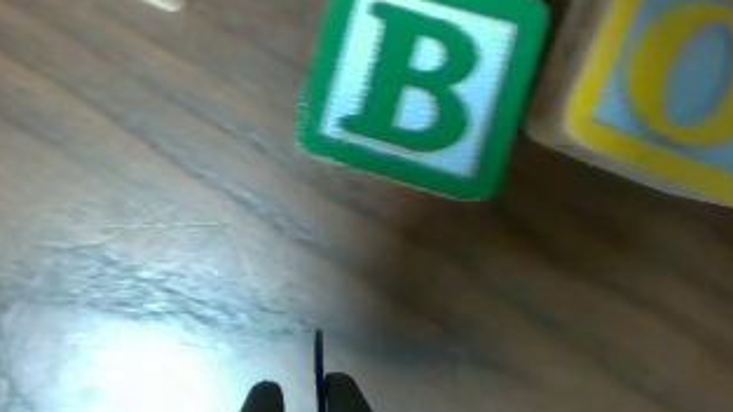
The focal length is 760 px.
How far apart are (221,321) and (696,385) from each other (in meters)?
0.09

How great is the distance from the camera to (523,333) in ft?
0.47

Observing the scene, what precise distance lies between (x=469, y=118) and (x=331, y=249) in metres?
0.04

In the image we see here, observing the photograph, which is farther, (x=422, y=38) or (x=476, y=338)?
(x=476, y=338)

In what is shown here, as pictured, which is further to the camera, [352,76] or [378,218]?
[378,218]

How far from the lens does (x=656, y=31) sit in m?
0.11

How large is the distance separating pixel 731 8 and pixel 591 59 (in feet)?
0.06

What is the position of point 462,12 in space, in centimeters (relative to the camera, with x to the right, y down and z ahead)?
(1.3, -2.7, 10.8)

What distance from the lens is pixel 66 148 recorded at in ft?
0.46

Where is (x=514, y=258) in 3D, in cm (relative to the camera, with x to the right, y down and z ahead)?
(2.6, 0.9, 14.1)

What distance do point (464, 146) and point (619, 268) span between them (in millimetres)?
48

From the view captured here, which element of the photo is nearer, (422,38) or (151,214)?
(422,38)

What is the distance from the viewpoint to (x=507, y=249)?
14.1 cm

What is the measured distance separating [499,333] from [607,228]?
2.7cm

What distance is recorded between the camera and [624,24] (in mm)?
108

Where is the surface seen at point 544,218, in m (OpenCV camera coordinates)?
(0.031, 0.002, 0.140)

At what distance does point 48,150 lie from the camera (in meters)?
0.14

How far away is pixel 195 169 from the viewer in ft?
0.46

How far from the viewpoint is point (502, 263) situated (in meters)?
0.14

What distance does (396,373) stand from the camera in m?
0.14
